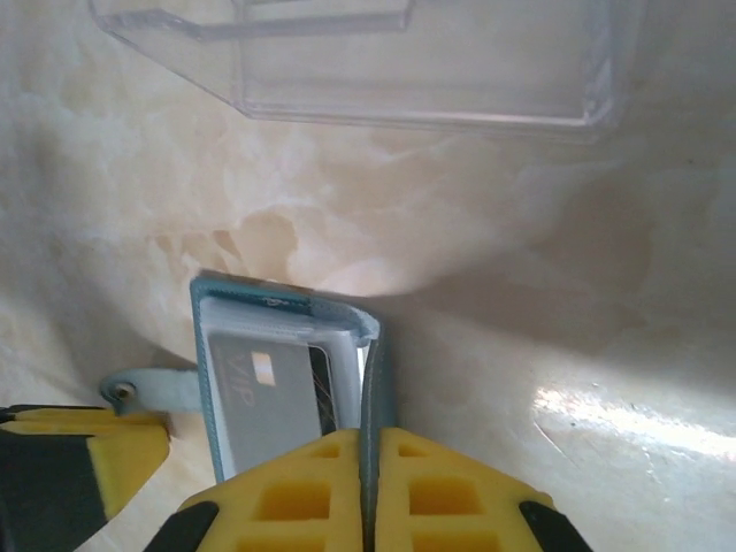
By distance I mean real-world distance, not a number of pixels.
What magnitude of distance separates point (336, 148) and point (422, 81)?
31mm

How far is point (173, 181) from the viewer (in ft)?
0.559

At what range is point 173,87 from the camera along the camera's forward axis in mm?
157

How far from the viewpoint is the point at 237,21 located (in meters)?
0.135

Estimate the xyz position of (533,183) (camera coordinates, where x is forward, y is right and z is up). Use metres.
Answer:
(0.103, 0.038, 0.022)

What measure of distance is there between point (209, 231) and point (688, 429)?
15.5 centimetres

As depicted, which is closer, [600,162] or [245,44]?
[600,162]

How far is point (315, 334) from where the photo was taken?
0.465 ft

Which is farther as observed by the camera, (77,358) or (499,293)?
(77,358)

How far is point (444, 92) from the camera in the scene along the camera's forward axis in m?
0.108

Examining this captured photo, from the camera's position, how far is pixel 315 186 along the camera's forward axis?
13.6 cm

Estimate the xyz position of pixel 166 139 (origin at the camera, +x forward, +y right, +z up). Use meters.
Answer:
(0.166, -0.075, 0.052)

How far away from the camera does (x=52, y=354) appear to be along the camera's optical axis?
0.274 metres

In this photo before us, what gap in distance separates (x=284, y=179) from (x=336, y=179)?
2.0 centimetres

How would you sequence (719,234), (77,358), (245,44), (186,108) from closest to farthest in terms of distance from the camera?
(719,234)
(245,44)
(186,108)
(77,358)

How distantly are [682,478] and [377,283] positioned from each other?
3.46 inches

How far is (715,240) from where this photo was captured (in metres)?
0.088

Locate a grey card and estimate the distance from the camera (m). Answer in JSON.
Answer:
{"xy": [259, 398], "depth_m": 0.160}

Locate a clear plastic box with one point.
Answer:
[381,58]
